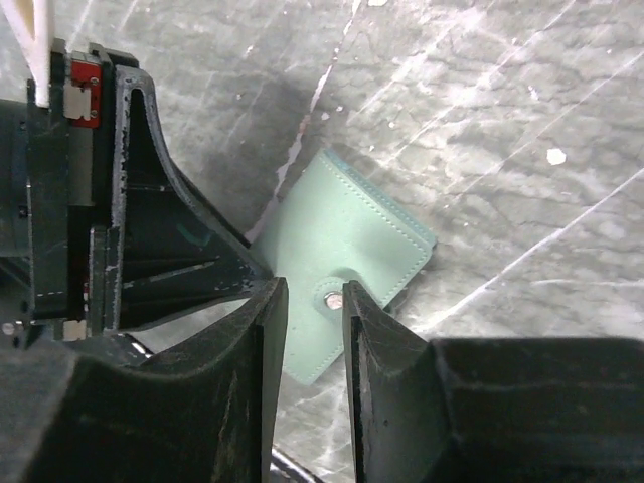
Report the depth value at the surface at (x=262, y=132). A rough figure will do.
22 cm
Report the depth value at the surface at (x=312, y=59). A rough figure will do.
21 cm
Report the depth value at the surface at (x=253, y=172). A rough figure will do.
23 cm
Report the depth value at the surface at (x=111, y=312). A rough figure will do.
15 cm
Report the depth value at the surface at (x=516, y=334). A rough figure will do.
19 cm
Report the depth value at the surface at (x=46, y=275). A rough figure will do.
13 cm
